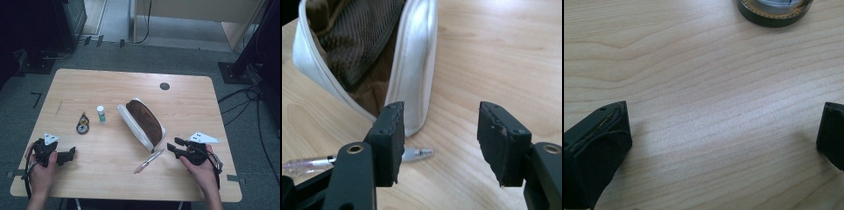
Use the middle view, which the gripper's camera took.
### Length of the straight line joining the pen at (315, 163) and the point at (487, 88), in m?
0.180m.

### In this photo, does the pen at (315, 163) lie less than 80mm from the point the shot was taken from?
No.

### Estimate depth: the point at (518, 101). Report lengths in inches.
6.8in.

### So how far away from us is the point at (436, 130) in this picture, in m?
0.175m.

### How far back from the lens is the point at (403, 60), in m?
0.116m.

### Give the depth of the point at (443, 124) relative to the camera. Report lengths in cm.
17.7cm.

